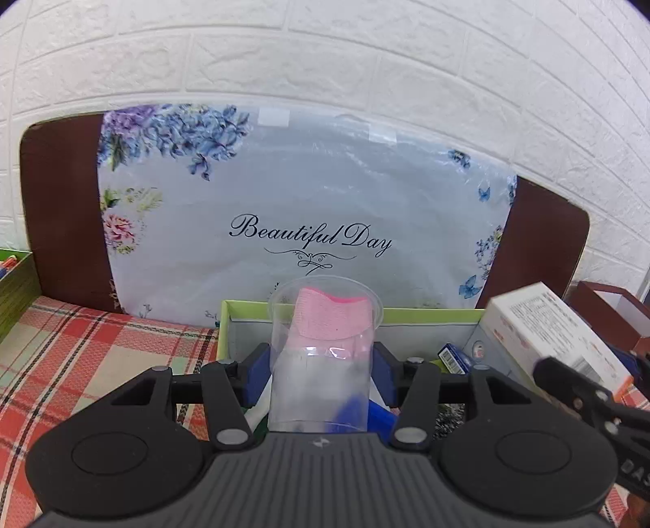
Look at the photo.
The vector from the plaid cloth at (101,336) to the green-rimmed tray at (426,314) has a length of 36.3 centimeters.
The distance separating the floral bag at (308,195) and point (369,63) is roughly 15.3 centimeters.
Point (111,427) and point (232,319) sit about 19.7 centimeters from each other.
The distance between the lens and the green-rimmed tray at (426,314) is 28.4 centimeters.
